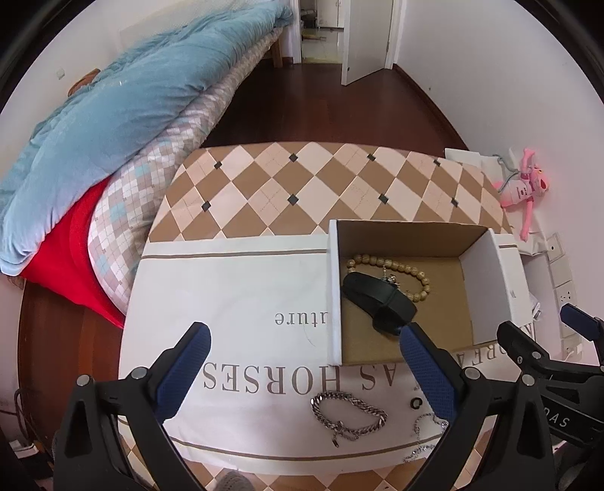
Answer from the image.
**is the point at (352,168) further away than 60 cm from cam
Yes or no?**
no

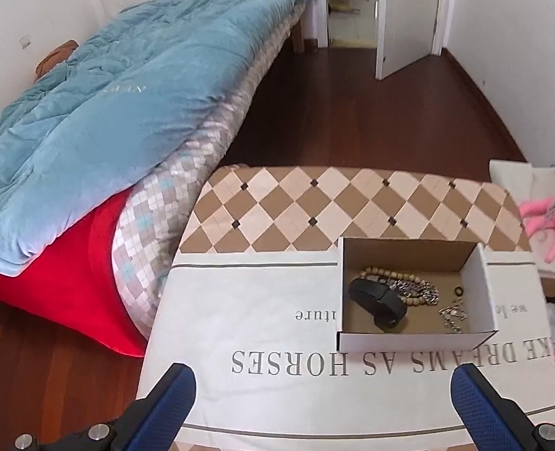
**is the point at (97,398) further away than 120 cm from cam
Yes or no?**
no

